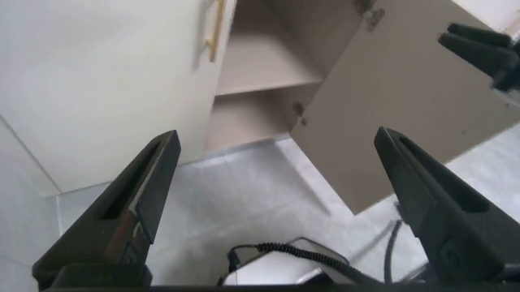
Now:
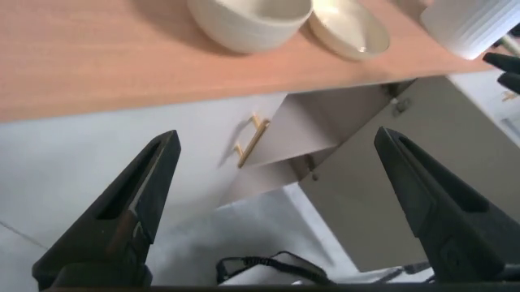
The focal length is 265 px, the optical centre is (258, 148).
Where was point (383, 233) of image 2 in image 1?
[372, 163]
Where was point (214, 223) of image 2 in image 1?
[208, 173]
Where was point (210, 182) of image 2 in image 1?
[190, 95]
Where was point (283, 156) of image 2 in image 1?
[261, 84]
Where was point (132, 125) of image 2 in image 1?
out of view
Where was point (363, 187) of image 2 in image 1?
[349, 119]
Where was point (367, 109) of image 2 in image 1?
[345, 34]
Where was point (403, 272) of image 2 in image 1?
[403, 223]
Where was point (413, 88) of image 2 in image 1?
out of view
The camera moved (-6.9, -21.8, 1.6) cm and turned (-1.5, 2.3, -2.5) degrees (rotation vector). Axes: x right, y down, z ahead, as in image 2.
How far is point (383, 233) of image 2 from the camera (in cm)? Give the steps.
Same point in image 1: (372, 163)
Lens distortion: small
Corrected for the turn = (372, 163) rotated by (1.5, -2.3, 2.5) degrees = (359, 161)
Shift in y = 161 - 233 = -72 px
Pixels from centre = 161 - 148 = 13 px
Depth = (focal length * move down - pixels from centre * move ahead) / shift = (265 * (-21.8) - 13 * 1.6) / (-72) = (-5777 - 20.8) / (-72) = -5797.8 / (-72) = 80.5 cm
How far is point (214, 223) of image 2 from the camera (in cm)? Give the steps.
Same point in image 1: (208, 173)
Lens distortion: small
Corrected for the turn = (208, 173) rotated by (1.5, -2.3, 2.5) degrees = (196, 164)
Shift in y = 164 - 223 = -59 px
Pixels from centre = 164 - 148 = 16 px
Depth = (focal length * move down - pixels from centre * move ahead) / shift = (265 * (-21.8) - 16 * 1.6) / (-59) = (-5777 - 25.6) / (-59) = -5802.6 / (-59) = 98.3 cm
